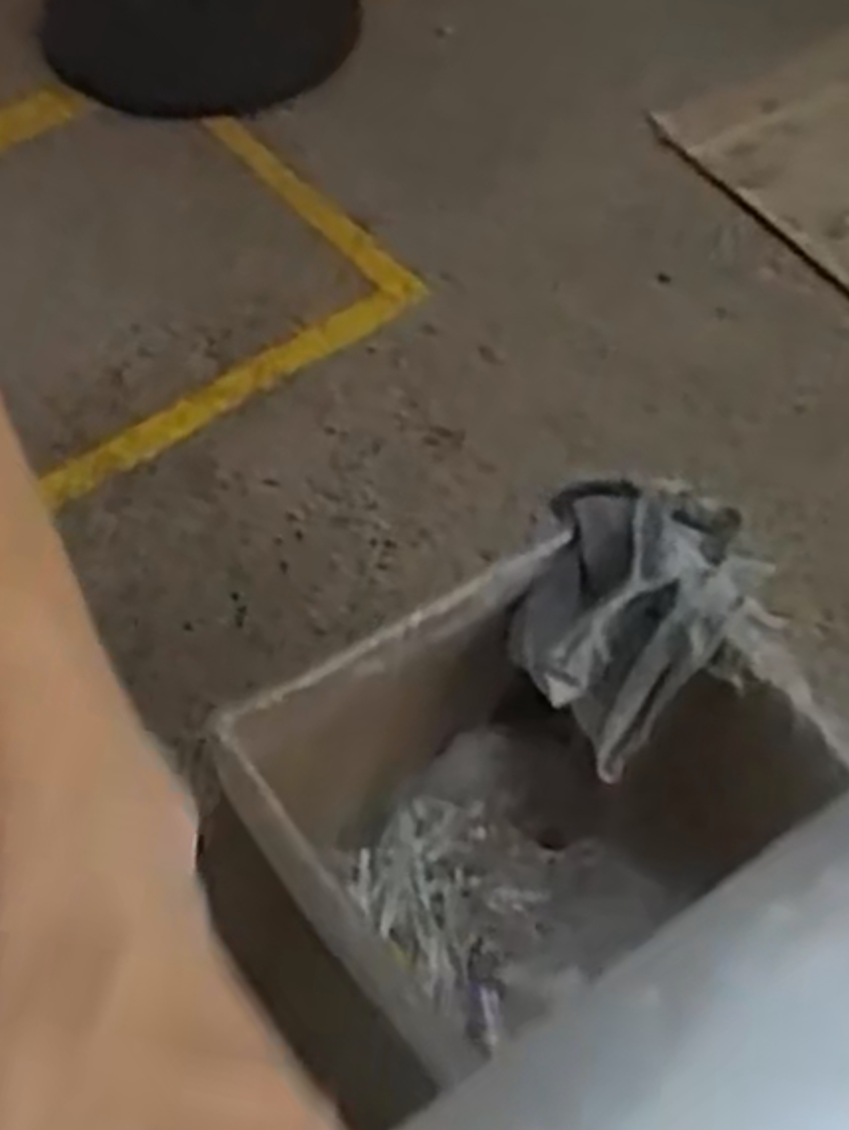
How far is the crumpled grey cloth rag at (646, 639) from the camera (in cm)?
99.6
